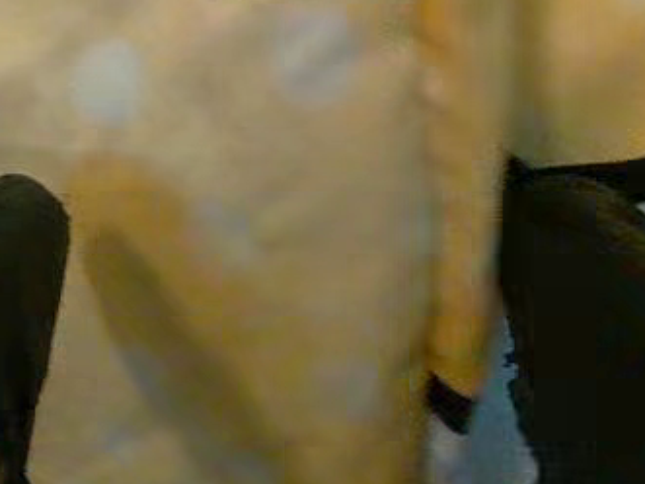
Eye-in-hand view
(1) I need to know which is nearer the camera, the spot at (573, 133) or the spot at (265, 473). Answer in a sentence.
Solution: Looking at the spot at (573, 133) and the spot at (265, 473), the camera sits closer to the spot at (573, 133).
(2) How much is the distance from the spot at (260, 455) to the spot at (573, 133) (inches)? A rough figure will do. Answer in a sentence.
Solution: Measured point to point, the spot at (260, 455) and the spot at (573, 133) are 3 inches apart.
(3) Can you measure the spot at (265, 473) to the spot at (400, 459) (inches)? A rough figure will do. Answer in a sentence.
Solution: The real-world distance between the spot at (265, 473) and the spot at (400, 459) is approximately 1 inch.
